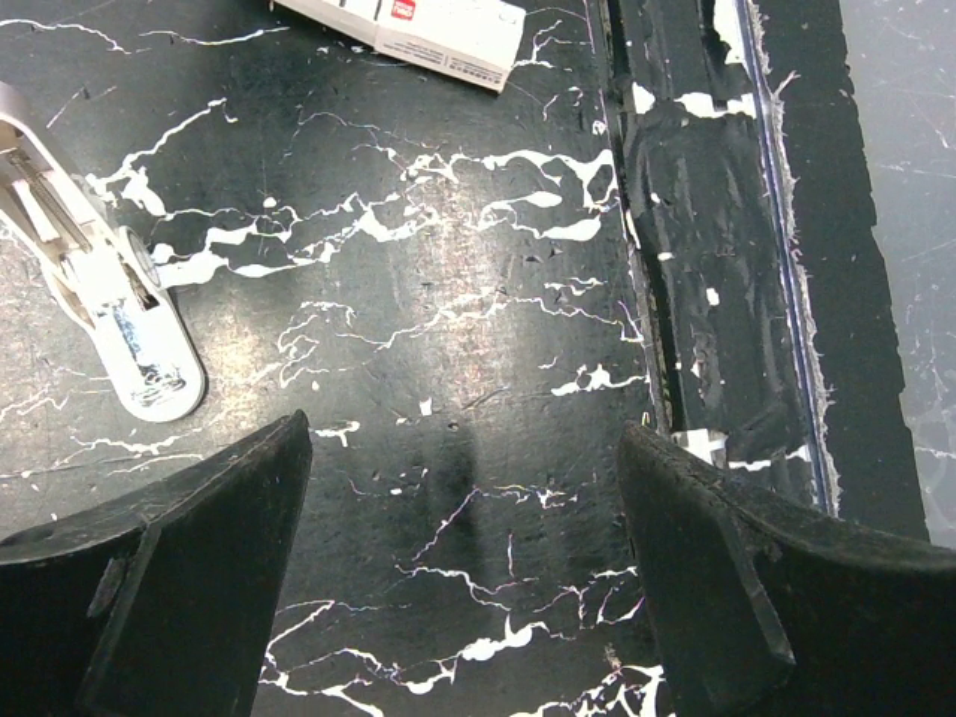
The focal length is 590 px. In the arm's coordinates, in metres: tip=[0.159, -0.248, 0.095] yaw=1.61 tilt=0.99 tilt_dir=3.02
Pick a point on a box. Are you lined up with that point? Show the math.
Box: pixel (466, 41)
Going straight down, the gripper lands at: (414, 431)
Gap right in the picture: about 0.015 m
Gap up in the picture: about 0.148 m
Picture right, in the arm's axes = (cos(yaw), sin(yaw)) = (cos(1.61), sin(1.61)) = (-0.039, 0.999)
Picture up, in the arm's axes = (-sin(yaw), cos(yaw)) = (-0.999, -0.039)
Move = gap right * picture right + gap up * picture up = 0.015 * (-0.039, 0.999) + 0.148 * (-0.999, -0.039) = (-0.148, 0.009) m
Target = tip + move = (0.159, -0.248) + (-0.148, 0.009) = (0.011, -0.239) m
Length of the move = sqrt((-0.148)^2 + 0.009^2) = 0.148 m
Lined up (within 0.02 m)? 0.148 >= 0.02, so no
